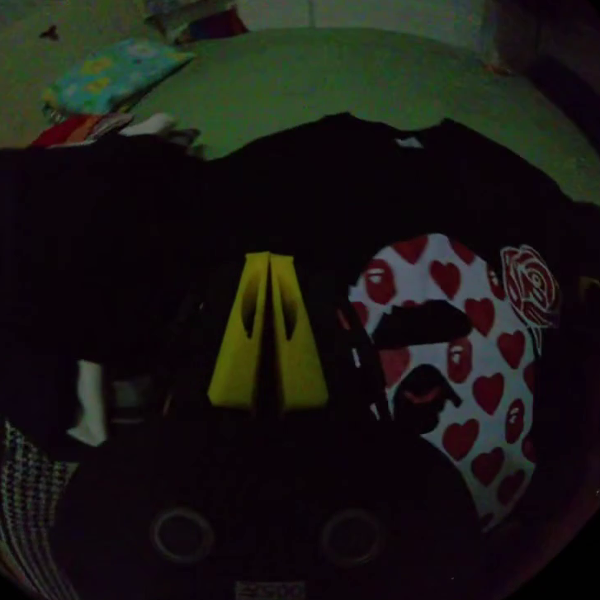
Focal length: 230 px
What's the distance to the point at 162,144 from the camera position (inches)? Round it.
~11 inches.
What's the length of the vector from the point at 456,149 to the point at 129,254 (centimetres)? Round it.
~66 centimetres.
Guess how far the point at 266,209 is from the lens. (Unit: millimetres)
~373 millimetres.
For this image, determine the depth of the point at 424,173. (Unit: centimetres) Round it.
~37 centimetres.
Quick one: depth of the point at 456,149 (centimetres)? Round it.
~38 centimetres.
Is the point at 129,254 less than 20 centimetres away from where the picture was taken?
No.
